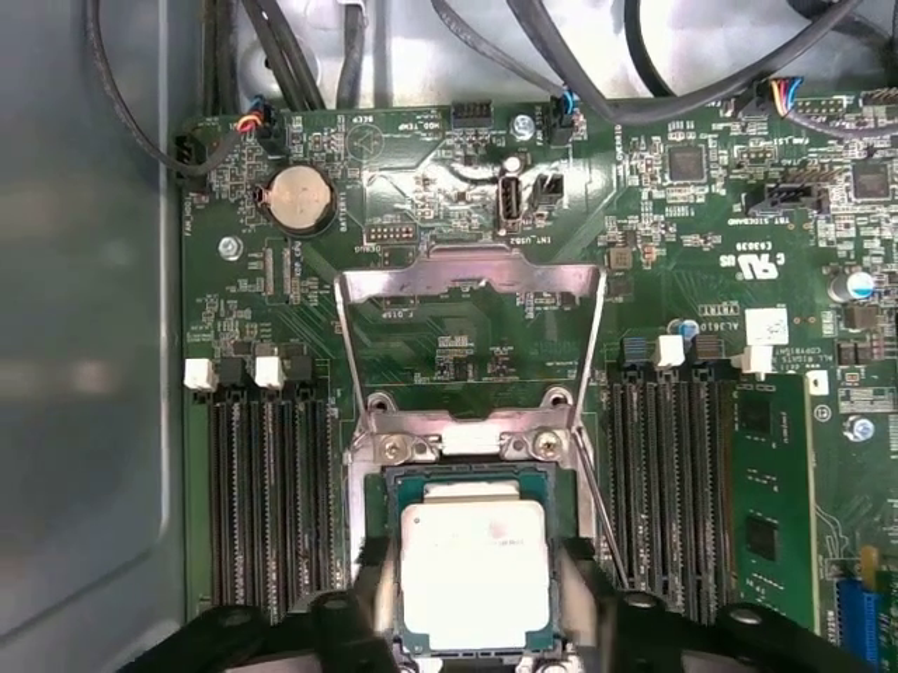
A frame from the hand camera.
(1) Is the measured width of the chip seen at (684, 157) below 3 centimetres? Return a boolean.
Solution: true
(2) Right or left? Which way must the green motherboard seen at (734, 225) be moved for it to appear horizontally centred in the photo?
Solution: left
